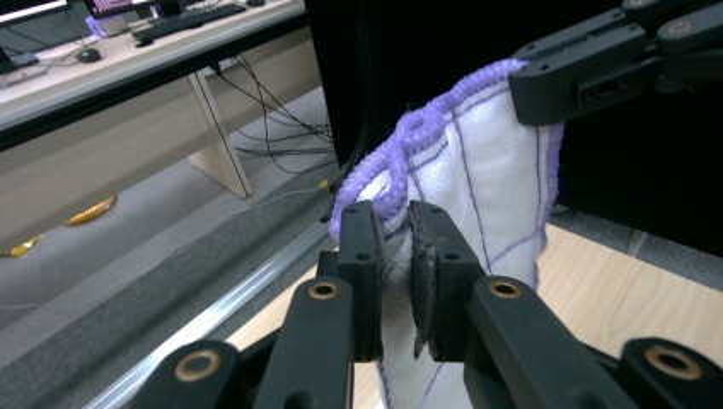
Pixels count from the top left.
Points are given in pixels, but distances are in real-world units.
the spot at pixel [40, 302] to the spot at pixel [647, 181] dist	193.7cm
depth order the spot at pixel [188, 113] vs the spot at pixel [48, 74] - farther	The spot at pixel [188, 113]
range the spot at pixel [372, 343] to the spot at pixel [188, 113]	151.6cm
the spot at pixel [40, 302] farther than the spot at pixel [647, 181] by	60.3cm
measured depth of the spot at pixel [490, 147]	13.8cm
